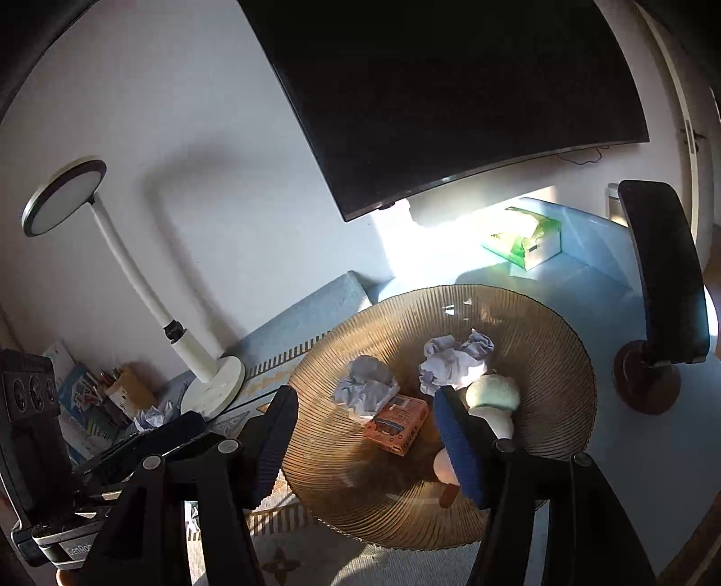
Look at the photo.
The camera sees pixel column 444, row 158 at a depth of 13 inches.
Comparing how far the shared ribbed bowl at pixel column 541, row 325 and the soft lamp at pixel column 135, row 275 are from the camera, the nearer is the shared ribbed bowl.
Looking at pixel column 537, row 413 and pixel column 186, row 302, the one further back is pixel column 186, row 302.
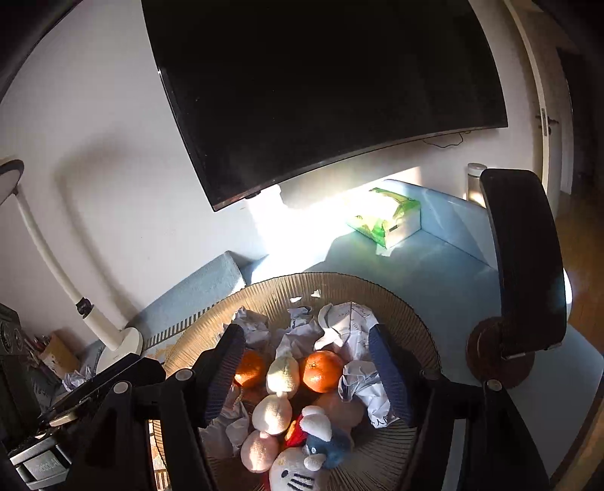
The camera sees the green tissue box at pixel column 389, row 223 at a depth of 14 inches.
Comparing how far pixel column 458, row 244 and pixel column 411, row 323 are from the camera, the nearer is pixel column 411, row 323.
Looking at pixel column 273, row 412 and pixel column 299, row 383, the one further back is pixel column 299, row 383.
